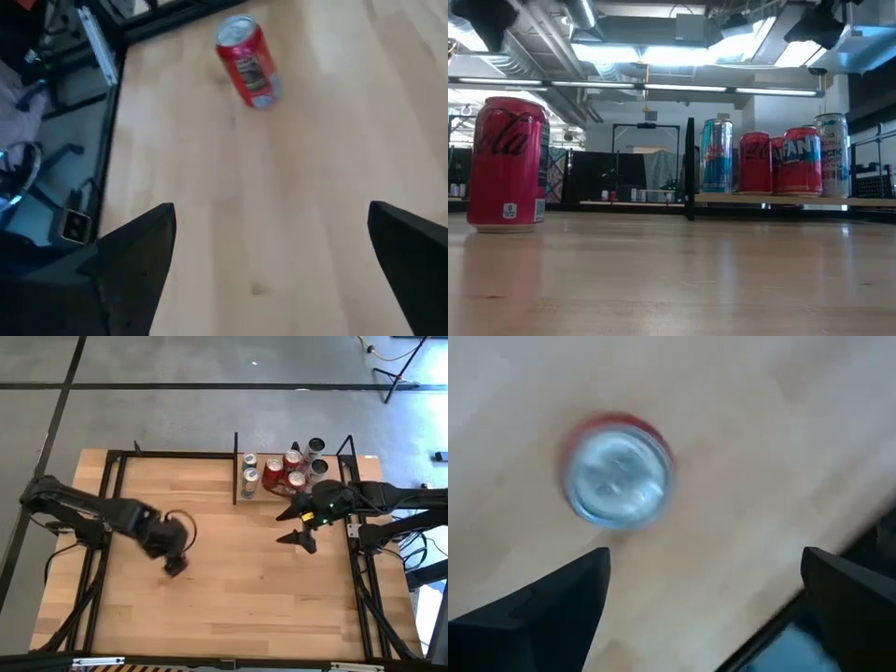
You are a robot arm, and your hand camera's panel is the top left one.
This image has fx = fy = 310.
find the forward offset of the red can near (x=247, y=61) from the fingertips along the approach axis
12.3 in
